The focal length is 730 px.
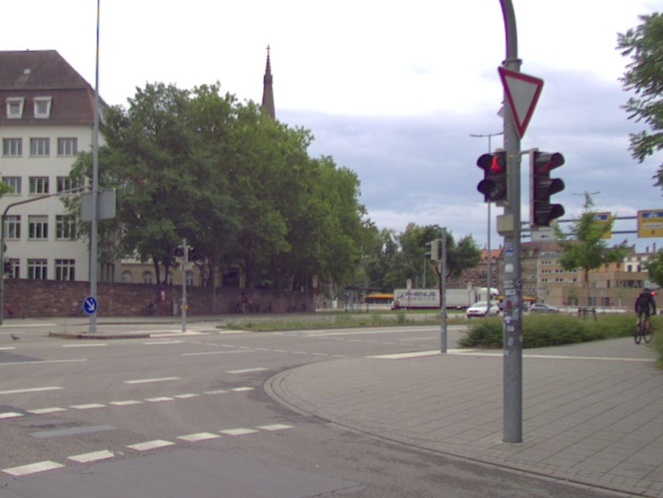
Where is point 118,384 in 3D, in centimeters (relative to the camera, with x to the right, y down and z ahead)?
(-334, 206, 1117)

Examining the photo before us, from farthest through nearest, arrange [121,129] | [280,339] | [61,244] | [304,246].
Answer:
1. [304,246]
2. [61,244]
3. [121,129]
4. [280,339]

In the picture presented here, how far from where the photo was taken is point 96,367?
13439 millimetres

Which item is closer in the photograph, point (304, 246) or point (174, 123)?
point (174, 123)

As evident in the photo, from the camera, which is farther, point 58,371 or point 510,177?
point 58,371

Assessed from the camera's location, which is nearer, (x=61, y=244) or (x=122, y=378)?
(x=122, y=378)

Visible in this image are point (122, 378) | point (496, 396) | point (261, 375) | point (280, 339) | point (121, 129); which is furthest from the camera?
point (121, 129)

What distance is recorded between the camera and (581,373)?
13330 mm

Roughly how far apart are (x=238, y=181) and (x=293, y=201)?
530cm

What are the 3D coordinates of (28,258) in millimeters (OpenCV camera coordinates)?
(-24491, 733, 56503)

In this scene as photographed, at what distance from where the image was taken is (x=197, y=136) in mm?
53140

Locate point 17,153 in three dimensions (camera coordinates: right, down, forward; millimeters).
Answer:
(-25553, -7648, 56955)

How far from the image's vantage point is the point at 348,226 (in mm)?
78492

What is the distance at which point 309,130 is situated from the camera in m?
71.4

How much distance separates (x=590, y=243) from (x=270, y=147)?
34.0 metres

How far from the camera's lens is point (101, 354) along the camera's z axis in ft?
53.4

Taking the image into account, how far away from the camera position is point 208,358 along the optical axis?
16.4m

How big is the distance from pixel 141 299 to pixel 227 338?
29214 mm

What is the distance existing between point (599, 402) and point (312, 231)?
5235 centimetres

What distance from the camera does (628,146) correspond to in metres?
25.0

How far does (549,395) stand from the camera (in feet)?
35.0

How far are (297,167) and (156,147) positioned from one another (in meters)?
12.6

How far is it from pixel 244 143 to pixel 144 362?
45329 mm
